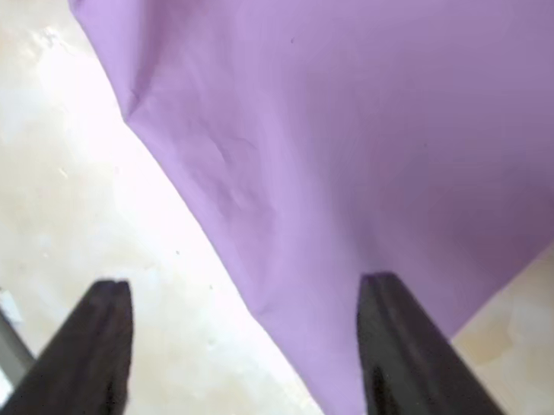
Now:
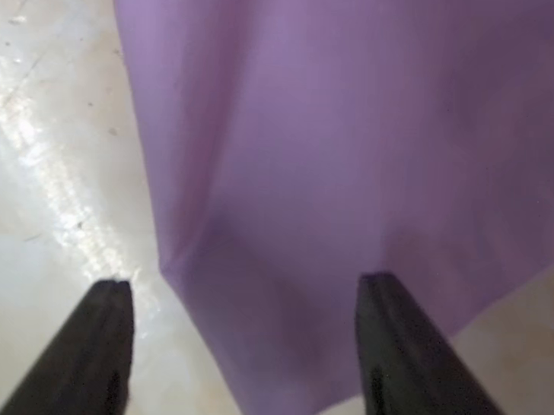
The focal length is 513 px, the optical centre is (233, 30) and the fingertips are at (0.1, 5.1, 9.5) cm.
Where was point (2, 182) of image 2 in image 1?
[123, 228]
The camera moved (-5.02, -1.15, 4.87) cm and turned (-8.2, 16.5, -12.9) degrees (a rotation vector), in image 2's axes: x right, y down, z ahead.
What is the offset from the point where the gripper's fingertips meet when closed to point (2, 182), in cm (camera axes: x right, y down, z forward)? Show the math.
In image 1: (123, 228)
Lens distortion: small
Corrected for the turn = (123, 228) rotated by (8.2, -16.5, 12.9) degrees = (-76, 118)
Parallax in x = -76 − 2 = -78 px
Pixels from centre = -76 − 233 = -309 px
Depth = (focal length × move right − pixels from centre × move ahead) / parallax = (513 × (-5.02) − (-309) × 4.87) / (-78) = (-2575.26 − (-1504.83)) / (-78) = -1070.43 / (-78) = 13.7 cm
Right of the camera ≈ -6.2 cm
Down from the camera ≈ 3.8 cm
From the fingertips = (right, down, depth) − fingertips = (-6.2, 3.8, 13.7) − (0.1, 5.1, 9.5) = (-6.3, -1.3, 4.2) cm
Would closing now pinch that exact spot? no
